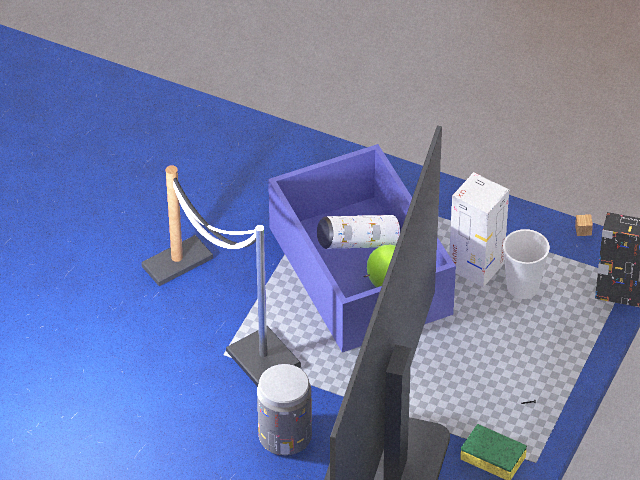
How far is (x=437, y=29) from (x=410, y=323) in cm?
183.4

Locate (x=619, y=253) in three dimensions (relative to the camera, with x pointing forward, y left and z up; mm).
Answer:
(4327, -484, -22)

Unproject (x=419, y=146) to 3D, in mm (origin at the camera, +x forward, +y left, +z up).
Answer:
(5612, -208, 196)

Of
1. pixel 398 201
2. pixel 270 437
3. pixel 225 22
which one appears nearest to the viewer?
pixel 270 437

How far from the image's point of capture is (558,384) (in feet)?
14.109

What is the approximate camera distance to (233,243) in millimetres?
4217

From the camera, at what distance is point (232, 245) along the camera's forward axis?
13.846 ft

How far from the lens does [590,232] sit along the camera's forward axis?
14.807 feet

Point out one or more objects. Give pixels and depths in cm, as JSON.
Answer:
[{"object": "block", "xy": [583, 225], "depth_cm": 450.1}, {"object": "jar", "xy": [284, 409], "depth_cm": 412.0}]

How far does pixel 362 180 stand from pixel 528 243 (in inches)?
12.44

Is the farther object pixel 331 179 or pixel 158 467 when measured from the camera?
pixel 331 179

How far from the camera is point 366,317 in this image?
430.8cm

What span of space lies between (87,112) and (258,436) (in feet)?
2.584

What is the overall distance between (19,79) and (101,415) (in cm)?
78.6

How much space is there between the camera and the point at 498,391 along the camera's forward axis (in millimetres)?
4291

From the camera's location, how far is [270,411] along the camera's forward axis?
4.128m

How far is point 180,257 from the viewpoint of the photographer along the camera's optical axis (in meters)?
4.456

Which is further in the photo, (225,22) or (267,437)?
(225,22)
